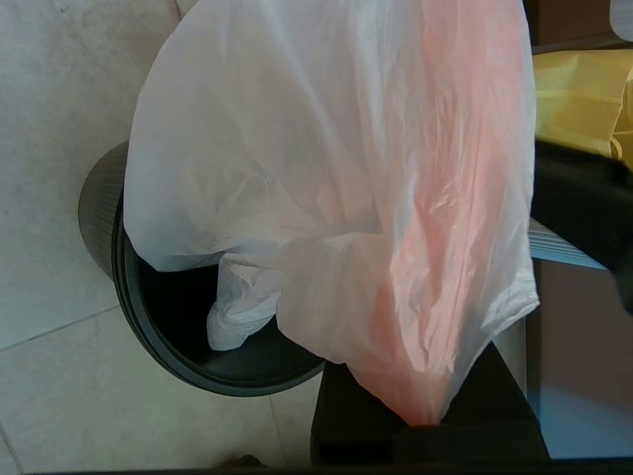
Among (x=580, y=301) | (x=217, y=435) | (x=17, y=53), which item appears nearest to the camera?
(x=17, y=53)

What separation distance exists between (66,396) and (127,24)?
46.1 centimetres

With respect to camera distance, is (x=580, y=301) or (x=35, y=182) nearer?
(x=35, y=182)

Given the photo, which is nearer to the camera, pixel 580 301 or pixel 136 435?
pixel 136 435

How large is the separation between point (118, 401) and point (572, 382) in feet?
3.39

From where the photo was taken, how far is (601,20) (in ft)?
2.31

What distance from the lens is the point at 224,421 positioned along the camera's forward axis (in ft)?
2.27

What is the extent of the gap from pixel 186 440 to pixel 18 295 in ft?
1.04

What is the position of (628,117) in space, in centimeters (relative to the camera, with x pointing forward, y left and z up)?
(60.1, -46.8, 18.0)

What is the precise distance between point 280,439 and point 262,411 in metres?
0.06

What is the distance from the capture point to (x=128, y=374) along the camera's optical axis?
1.957ft

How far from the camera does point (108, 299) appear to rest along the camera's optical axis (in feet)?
1.86

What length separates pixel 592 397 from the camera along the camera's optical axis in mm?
997

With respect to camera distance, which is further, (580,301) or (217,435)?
(580,301)

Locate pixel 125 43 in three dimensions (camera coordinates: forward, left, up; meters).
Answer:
(0.539, 0.229, 0.234)

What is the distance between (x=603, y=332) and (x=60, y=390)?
1069 mm

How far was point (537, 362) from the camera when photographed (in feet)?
3.65

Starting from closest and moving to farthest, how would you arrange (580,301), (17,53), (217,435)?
(17,53)
(217,435)
(580,301)

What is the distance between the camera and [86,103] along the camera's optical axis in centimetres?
52.5

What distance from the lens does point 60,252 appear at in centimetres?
52.6

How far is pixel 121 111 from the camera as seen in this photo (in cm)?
54.9

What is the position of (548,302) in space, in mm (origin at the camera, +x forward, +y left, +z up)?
(1050, -597, -167)

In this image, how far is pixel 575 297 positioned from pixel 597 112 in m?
0.59
